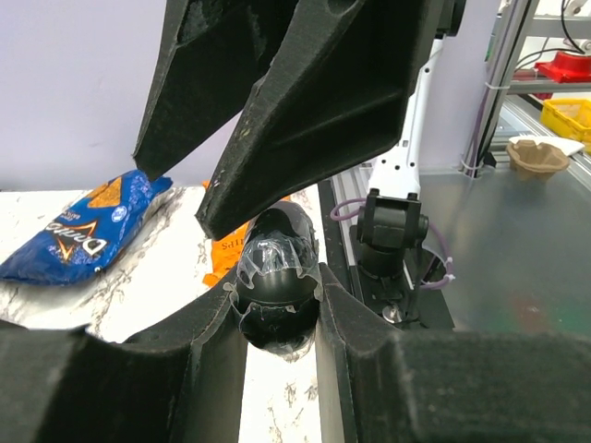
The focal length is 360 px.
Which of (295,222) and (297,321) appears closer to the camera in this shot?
(297,321)

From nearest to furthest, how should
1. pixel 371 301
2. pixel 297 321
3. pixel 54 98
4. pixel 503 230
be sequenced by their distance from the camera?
pixel 297 321 < pixel 371 301 < pixel 503 230 < pixel 54 98

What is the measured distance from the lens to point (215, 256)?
556mm

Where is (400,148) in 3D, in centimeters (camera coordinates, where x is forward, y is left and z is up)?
(44.0, -12.5, 9.5)

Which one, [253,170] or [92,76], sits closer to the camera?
[253,170]

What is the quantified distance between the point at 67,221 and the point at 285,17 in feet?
2.032

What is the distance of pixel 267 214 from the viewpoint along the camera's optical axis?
0.129m

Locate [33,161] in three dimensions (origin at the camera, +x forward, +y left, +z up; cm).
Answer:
(75.2, 55.6, 13.7)

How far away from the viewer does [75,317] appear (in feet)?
1.643

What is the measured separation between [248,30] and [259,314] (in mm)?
107

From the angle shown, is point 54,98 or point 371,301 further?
point 54,98

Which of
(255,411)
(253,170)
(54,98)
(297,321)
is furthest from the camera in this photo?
(54,98)

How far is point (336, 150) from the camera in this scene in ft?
0.436

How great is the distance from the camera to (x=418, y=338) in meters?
0.035

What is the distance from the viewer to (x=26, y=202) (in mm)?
709

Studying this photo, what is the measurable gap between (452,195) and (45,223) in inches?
30.39

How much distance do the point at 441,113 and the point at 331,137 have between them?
0.664 m

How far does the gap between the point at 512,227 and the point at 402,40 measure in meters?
0.636

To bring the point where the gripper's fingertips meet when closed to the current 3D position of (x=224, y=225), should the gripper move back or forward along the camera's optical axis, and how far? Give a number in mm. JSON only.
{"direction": "back", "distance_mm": 32}

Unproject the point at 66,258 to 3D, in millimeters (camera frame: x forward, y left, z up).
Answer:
(537, 348, -49)

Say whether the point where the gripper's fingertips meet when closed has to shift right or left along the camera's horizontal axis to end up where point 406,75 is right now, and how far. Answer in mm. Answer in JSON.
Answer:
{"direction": "right", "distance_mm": 40}

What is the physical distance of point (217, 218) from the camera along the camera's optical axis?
11.3cm

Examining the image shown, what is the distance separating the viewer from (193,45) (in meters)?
0.123

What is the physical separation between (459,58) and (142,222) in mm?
632

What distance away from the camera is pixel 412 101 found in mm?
431

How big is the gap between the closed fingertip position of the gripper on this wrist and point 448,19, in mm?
386

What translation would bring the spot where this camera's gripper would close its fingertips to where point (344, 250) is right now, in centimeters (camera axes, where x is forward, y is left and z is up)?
(45.2, -8.4, -2.2)
